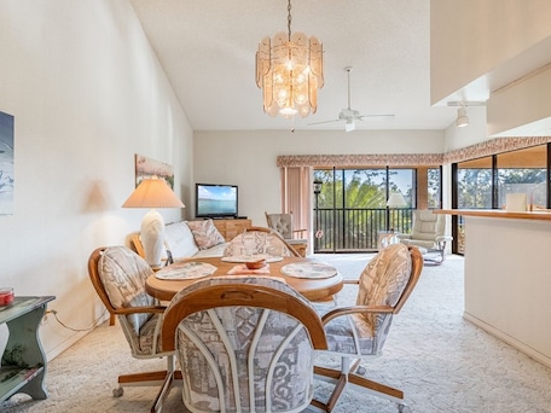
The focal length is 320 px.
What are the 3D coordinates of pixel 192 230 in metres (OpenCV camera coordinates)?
(-1.33, 0.38, 4.92)

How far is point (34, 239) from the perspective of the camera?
1964 millimetres

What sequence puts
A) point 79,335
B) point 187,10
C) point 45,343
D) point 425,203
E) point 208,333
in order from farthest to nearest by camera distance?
1. point 425,203
2. point 187,10
3. point 79,335
4. point 45,343
5. point 208,333

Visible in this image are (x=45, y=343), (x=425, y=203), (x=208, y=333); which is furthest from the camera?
(x=425, y=203)

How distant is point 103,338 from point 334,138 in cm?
557

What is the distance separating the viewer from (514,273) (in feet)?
8.26

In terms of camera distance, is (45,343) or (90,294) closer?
(45,343)

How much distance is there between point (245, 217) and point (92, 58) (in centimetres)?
414

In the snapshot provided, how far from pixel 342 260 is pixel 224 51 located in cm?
422

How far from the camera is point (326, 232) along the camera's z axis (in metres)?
7.09

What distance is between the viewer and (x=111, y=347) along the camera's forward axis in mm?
2325

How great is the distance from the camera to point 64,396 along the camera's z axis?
5.58ft

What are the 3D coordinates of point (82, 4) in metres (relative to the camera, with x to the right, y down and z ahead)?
(-1.62, -1.69, 2.55)

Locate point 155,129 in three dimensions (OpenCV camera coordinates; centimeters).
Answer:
(-168, -106, 428)

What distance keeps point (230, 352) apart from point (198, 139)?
19.9 feet

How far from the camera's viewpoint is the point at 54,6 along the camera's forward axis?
7.17 ft

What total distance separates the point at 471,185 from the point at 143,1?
619 cm

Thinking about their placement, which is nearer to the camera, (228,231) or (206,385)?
(206,385)

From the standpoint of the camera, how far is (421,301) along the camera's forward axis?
357 centimetres

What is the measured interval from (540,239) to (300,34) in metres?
2.19

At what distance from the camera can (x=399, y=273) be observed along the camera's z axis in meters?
1.51

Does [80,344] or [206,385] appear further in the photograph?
[80,344]

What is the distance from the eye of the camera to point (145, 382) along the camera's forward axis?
68.6 inches
